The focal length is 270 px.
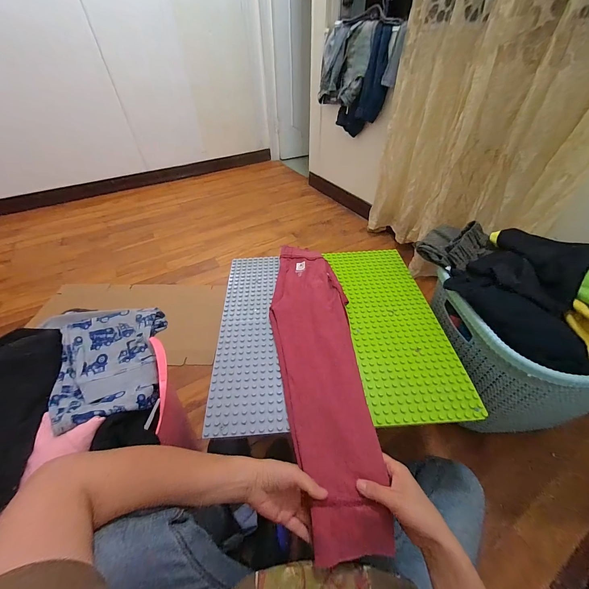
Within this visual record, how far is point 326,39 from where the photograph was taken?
51.78 inches

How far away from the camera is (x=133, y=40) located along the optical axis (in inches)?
61.81

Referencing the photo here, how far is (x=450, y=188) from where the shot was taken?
97.0 cm

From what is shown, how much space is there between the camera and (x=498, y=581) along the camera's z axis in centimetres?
53.3

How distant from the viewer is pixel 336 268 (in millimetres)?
769

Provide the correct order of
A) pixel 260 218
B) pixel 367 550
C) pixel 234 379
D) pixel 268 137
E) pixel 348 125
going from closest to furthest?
1. pixel 367 550
2. pixel 234 379
3. pixel 348 125
4. pixel 260 218
5. pixel 268 137

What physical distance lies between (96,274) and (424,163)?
59.68 inches

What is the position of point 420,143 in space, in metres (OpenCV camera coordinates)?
(0.498, -0.597, 1.053)

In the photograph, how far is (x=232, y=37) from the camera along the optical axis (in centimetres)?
174.2

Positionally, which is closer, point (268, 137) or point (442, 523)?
point (442, 523)

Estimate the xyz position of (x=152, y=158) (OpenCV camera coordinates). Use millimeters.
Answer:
(-1004, -967, 1888)

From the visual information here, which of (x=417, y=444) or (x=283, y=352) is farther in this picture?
(x=417, y=444)

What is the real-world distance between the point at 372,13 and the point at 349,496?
1599 millimetres

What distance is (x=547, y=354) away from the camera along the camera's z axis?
522 mm

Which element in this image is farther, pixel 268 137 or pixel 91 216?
pixel 268 137

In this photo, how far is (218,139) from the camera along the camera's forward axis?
2024 millimetres

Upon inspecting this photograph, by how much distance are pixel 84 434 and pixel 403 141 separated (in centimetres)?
136.4

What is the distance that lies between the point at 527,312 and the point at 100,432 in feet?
2.660

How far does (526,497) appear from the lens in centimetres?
64.4

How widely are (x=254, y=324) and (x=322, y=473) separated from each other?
0.338 metres

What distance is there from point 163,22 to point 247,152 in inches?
32.99

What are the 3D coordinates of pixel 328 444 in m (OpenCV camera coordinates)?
(0.054, 0.239, 0.425)

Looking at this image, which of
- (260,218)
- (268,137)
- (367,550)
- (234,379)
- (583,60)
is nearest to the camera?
(367,550)
